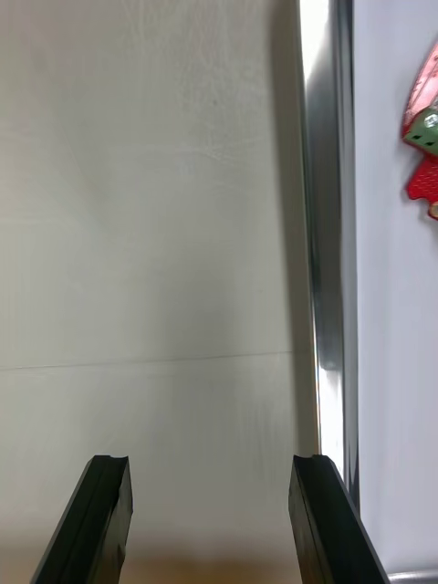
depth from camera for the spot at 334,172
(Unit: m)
0.134 meters

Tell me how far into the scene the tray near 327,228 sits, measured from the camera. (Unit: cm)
14.1 centimeters

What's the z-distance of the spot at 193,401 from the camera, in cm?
18.1 centimeters

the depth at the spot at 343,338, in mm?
157 millimeters

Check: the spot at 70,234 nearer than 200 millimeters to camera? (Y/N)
Y

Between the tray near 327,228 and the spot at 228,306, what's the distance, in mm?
53 millimeters

